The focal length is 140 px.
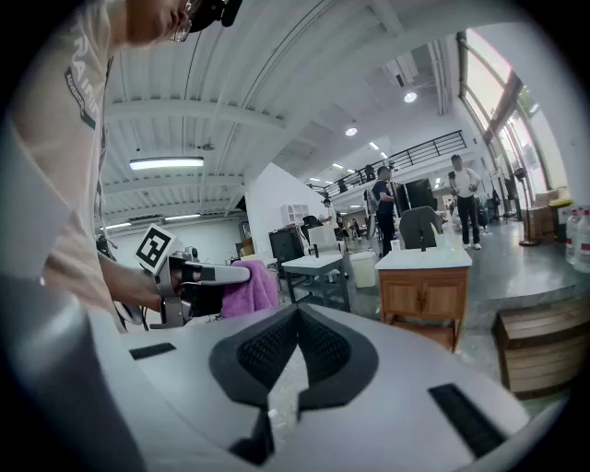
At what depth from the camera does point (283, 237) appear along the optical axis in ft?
9.515

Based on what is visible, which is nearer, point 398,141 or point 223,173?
point 223,173

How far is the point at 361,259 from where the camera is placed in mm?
1584

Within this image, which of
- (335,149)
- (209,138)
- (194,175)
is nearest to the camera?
(209,138)

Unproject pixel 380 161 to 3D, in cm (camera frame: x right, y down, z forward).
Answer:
(396.2, -364.6, 578.1)

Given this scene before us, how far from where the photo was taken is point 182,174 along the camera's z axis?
7.810 ft

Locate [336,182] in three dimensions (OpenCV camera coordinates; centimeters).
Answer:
(221.5, -313.6, 776.3)

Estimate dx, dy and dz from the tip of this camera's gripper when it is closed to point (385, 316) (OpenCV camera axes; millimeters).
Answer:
(676, 573, 780)

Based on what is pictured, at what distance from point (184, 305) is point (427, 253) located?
4.305 ft

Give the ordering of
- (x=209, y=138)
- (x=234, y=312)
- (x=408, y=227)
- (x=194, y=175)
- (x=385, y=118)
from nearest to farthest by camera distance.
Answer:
1. (x=234, y=312)
2. (x=408, y=227)
3. (x=209, y=138)
4. (x=194, y=175)
5. (x=385, y=118)

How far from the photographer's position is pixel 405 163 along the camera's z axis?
469.6 centimetres

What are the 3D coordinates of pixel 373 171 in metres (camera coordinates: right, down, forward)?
(3.840, -3.316, 6.311)

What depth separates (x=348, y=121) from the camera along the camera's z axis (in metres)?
5.238

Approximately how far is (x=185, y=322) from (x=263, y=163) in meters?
2.953

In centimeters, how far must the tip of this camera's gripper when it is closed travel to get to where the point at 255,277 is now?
14.0

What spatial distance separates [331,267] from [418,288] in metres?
0.831

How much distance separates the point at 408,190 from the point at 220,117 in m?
2.690

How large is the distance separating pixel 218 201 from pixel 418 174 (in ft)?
25.476

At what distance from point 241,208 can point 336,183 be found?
5679 millimetres

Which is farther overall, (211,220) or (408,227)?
(211,220)

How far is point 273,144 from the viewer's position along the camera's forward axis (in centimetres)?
209.3

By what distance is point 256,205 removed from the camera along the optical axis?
3.132 m

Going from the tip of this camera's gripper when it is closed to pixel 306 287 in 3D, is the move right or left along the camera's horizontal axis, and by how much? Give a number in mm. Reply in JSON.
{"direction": "right", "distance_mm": 99}

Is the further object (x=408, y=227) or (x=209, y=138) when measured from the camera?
(x=209, y=138)

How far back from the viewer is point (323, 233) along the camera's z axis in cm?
238.1

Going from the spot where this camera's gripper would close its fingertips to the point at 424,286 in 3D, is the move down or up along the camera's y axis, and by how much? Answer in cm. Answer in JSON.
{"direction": "down", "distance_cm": 25.9}

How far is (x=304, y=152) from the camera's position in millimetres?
7266
